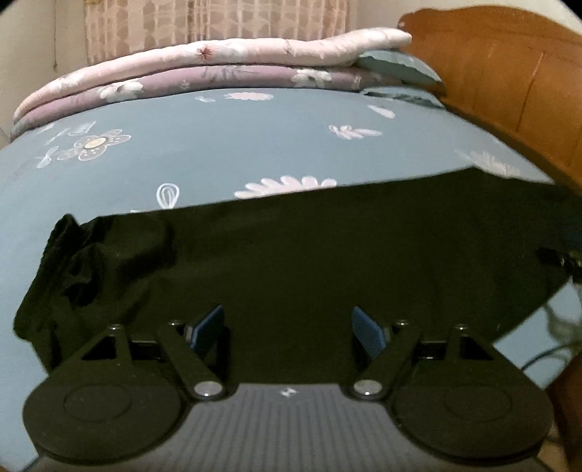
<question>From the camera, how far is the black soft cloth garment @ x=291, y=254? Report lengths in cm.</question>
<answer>Maybe 21.6cm.</answer>
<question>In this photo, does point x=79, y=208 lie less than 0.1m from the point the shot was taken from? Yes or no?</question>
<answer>no</answer>
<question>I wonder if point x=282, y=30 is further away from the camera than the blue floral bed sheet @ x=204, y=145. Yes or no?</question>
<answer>yes</answer>
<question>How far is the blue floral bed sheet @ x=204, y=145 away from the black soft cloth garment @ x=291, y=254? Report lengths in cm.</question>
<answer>About 29.0cm.</answer>
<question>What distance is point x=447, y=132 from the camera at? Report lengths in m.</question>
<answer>Its depth is about 0.652m.</answer>
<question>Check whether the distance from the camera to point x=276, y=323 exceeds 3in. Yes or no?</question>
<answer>yes</answer>
